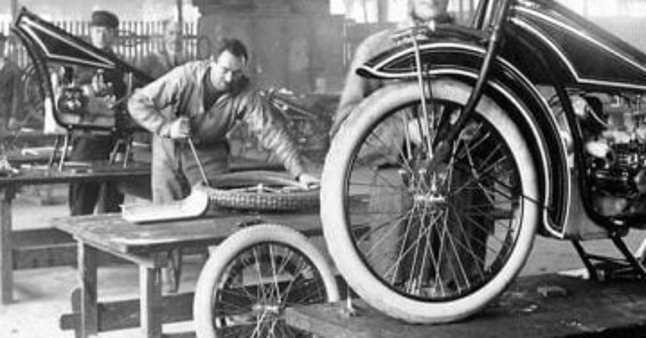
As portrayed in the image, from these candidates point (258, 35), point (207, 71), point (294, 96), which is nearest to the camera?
point (207, 71)

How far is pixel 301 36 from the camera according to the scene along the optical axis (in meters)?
15.5

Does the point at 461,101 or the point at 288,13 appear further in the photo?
the point at 288,13

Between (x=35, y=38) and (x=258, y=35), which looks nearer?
(x=35, y=38)

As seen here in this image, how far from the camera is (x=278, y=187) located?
5.46 meters

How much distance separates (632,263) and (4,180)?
373 cm

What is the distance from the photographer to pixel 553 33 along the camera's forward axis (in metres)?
3.27

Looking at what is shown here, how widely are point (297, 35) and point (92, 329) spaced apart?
10.6 meters

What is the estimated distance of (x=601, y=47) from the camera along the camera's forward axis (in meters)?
3.32

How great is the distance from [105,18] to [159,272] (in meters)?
3.91

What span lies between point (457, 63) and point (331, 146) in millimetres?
394

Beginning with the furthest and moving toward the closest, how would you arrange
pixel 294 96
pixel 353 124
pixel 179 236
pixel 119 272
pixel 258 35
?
pixel 258 35
pixel 294 96
pixel 119 272
pixel 179 236
pixel 353 124

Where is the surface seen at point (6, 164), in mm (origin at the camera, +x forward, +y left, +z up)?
(6732, 1798, 27)

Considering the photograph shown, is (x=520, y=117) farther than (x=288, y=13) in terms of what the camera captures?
No

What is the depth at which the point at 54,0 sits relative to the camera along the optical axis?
35493mm

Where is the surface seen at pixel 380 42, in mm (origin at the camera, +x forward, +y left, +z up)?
(3984, -188, 416)

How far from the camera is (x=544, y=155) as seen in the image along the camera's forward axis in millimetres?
3200

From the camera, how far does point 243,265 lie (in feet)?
15.4

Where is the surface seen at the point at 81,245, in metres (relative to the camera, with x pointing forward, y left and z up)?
(5.14, 1.05, -0.33)

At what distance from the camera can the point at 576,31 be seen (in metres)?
3.29

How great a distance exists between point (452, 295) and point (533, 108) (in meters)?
0.54

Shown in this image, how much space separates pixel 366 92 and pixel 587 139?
31.6 inches

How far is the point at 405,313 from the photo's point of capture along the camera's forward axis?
3.04 m
